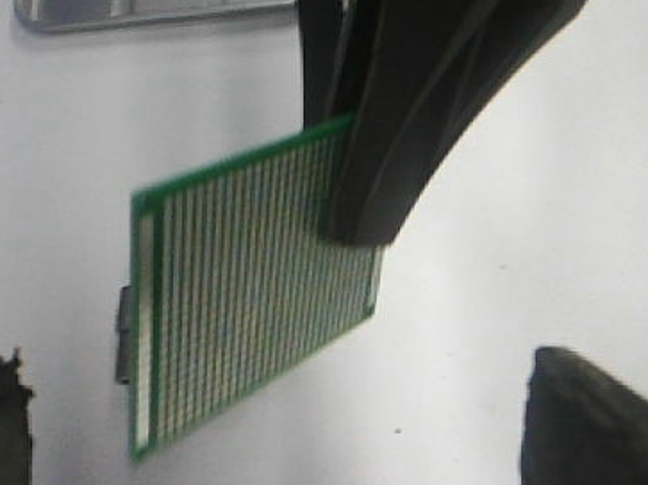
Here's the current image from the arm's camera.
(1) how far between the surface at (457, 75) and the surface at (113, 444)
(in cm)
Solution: approx. 20.8 centimeters
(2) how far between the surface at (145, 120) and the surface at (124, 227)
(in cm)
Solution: approx. 5.1 centimeters
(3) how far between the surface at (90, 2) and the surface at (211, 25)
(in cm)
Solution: approx. 5.9 centimeters
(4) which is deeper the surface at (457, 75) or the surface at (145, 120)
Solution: the surface at (145, 120)
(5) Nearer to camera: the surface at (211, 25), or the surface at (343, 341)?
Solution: the surface at (343, 341)
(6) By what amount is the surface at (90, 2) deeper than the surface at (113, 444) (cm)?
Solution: approx. 8.1 centimeters
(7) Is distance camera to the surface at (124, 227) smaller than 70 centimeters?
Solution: yes
